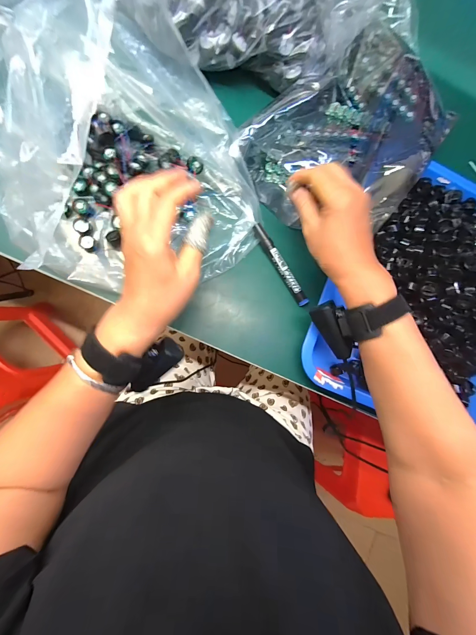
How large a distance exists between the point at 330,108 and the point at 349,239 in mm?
254

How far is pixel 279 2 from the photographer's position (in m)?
0.309

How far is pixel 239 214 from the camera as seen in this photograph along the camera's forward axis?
1.223ft

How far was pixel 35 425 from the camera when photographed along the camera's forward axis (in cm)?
22.8

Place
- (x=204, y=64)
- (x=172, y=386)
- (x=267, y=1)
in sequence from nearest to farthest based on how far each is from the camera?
(x=267, y=1) → (x=204, y=64) → (x=172, y=386)

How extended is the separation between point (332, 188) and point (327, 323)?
0.146m

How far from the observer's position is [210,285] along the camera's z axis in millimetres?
364

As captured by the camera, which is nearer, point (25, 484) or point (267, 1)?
point (25, 484)

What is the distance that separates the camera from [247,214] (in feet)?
1.214

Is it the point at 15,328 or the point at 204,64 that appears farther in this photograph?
the point at 15,328

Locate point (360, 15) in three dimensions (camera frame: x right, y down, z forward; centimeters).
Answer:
(18.4, -45.4, 38.7)

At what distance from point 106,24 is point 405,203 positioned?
0.413m

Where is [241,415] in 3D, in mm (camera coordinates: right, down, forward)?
(6, 175, 456)

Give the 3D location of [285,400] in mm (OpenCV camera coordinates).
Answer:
(101, 178, 547)

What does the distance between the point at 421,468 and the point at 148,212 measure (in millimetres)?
337

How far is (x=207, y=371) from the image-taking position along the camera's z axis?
1.944ft

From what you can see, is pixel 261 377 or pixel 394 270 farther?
pixel 261 377

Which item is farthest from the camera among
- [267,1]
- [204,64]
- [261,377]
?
[261,377]

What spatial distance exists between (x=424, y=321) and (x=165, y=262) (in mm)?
366

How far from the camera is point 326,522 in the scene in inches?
9.98

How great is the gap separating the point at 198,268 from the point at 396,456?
270mm

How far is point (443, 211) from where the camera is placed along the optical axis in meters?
0.387

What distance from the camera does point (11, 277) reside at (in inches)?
37.41
